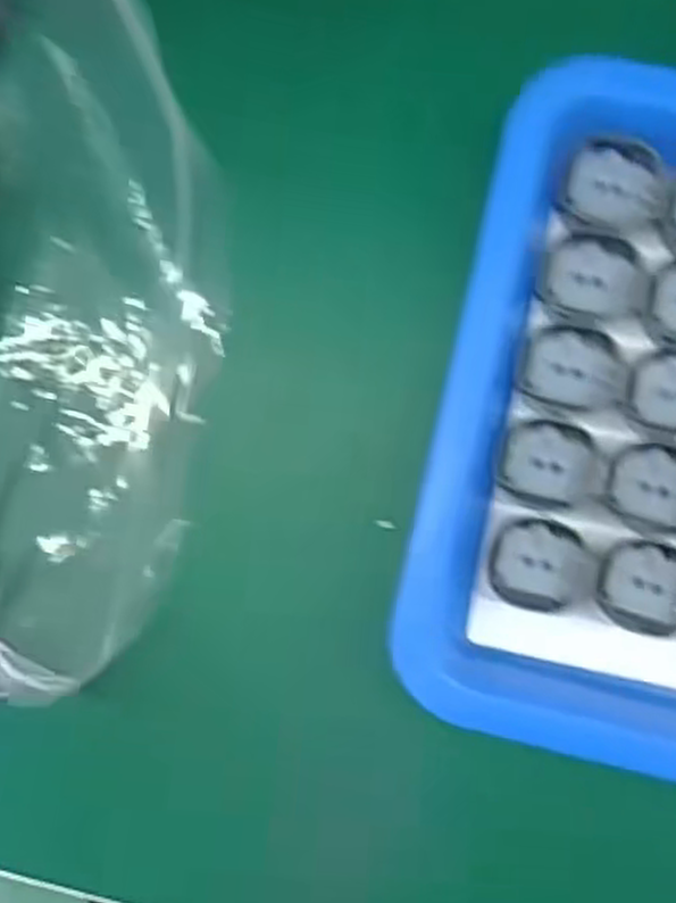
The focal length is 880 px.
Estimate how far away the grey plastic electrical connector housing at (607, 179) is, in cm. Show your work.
Opposite edges: (564, 185), (663, 185)
Real size ~ 2.7 cm
Size in pixels = 663 - 564 = 99 px
Distance from the camera = focal length * real size / size in pixels = 880 * 2.7 / 99 = 24.0 cm
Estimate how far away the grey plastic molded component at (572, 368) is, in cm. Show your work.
Opposite edges: (519, 376), (625, 376)
Real size ~ 2.9 cm
Size in pixels = 625 - 519 = 106 px
Distance from the camera = focal length * real size / size in pixels = 880 * 2.9 / 106 = 24.1 cm
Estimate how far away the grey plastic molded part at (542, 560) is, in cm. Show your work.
Opposite edges: (488, 562), (584, 562)
Real size ~ 2.6 cm
Size in pixels = 584 - 488 = 96 px
Distance from the camera = focal length * real size / size in pixels = 880 * 2.6 / 96 = 23.8 cm
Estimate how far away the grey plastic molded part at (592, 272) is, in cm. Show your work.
Opposite edges: (542, 277), (645, 277)
Real size ~ 2.8 cm
Size in pixels = 645 - 542 = 103 px
Distance from the camera = focal length * real size / size in pixels = 880 * 2.8 / 103 = 23.9 cm
